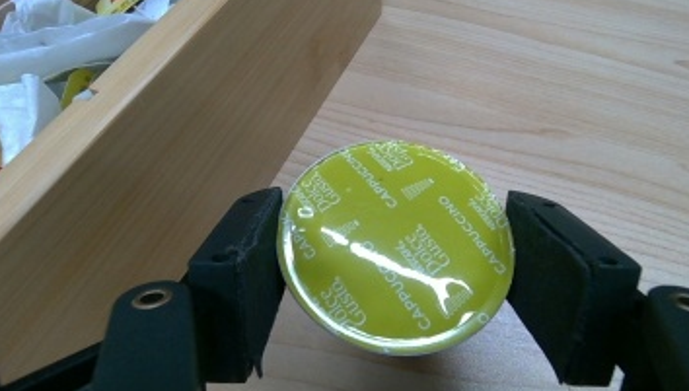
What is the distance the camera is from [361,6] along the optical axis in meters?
0.198

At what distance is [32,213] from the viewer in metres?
0.083

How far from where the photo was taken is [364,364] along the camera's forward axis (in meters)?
0.131

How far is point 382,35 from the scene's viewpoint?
0.215 metres

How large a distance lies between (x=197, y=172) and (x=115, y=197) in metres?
0.028

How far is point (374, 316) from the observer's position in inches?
3.01

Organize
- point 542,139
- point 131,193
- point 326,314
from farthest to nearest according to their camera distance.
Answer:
point 542,139 → point 131,193 → point 326,314

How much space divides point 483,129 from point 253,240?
0.134 m

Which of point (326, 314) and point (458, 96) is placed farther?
point (458, 96)

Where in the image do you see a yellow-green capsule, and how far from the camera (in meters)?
(396, 246), 0.082 meters

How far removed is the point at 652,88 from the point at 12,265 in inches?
9.24

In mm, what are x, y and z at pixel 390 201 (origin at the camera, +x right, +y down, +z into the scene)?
(10, 1, 87)

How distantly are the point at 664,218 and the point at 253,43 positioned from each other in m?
0.156

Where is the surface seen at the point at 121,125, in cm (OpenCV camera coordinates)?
(-4.9, -1.5, 9.5)

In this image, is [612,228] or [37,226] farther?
[612,228]

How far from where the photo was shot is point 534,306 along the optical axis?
0.078 metres

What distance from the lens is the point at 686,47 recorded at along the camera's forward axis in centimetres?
19.7

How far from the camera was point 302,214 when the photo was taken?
3.42 inches
